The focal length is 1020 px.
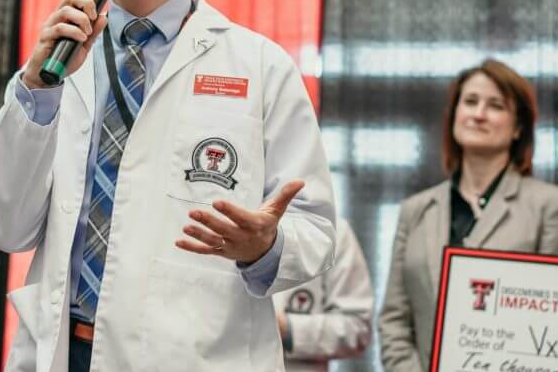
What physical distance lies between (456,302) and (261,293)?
4.17ft

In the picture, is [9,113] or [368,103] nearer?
[9,113]

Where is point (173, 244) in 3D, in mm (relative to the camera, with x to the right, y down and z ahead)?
(-147, 82, 1434)

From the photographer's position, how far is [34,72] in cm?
141

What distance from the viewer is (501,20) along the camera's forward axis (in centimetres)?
450

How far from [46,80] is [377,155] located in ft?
10.6

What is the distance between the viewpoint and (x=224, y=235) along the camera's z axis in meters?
1.30

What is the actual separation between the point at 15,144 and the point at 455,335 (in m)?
1.46

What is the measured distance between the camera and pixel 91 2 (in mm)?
1410

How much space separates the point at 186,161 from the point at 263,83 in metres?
0.18

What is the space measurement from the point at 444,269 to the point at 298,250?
4.11 feet

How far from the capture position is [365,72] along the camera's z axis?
4.59 meters

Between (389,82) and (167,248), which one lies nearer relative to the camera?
(167,248)

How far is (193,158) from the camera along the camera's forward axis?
4.82ft

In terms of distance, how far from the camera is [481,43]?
4.51 metres

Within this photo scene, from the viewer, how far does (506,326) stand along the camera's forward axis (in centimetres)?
251

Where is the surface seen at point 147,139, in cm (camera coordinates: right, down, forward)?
(-19, -7, 148)

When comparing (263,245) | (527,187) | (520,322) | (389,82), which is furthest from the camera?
(389,82)

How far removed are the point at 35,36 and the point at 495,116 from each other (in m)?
2.55

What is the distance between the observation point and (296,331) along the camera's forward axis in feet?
10.3

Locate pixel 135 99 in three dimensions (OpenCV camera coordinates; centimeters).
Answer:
(-21, -13, 154)

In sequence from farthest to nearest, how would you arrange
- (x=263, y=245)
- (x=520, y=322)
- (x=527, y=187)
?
1. (x=527, y=187)
2. (x=520, y=322)
3. (x=263, y=245)

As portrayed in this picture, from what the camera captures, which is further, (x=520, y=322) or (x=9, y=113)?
(x=520, y=322)
